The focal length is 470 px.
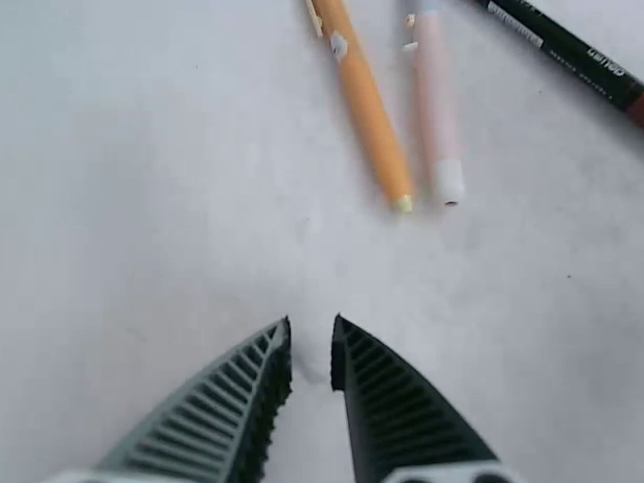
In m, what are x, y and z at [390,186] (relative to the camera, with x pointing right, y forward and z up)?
(0.025, 0.173, 0.020)

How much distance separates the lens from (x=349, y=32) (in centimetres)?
19.6

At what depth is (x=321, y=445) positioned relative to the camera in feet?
0.498

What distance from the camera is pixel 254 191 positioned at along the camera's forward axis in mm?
186

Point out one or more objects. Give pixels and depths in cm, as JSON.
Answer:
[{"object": "yellow pen", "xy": [366, 104], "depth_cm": 18.5}]

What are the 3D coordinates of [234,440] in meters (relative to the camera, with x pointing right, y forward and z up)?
(-0.016, 0.088, -0.037)

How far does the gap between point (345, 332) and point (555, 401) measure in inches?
2.93

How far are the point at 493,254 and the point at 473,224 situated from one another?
0.51 inches

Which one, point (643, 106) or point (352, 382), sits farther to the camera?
point (643, 106)

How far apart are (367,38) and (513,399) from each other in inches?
6.00

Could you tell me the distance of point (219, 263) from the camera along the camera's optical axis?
0.178m

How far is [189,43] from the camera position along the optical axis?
0.704 ft

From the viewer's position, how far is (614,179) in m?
0.168

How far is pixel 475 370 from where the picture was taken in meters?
0.153

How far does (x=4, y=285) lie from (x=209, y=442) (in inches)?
5.71

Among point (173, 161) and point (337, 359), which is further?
point (173, 161)

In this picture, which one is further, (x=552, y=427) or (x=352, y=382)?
(x=552, y=427)

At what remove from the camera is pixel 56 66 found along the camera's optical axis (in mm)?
221
